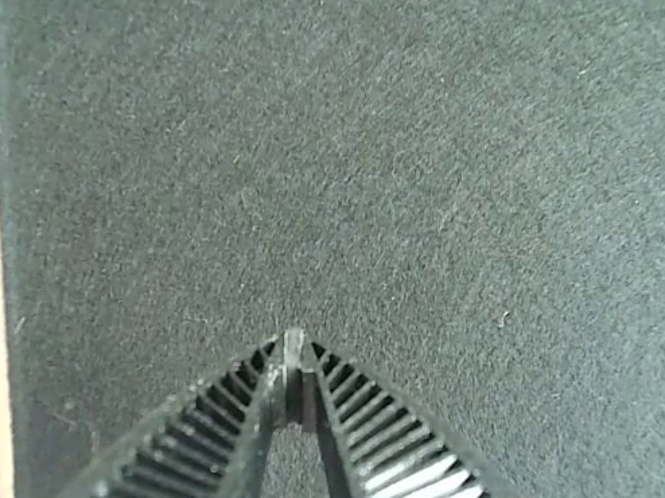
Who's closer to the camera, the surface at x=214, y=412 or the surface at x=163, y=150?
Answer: surface at x=214, y=412
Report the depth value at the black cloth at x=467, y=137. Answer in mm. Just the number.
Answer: 236
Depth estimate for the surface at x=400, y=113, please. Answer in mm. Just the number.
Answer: 237
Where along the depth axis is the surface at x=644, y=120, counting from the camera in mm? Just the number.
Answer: 239
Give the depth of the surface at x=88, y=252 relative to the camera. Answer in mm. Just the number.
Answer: 220
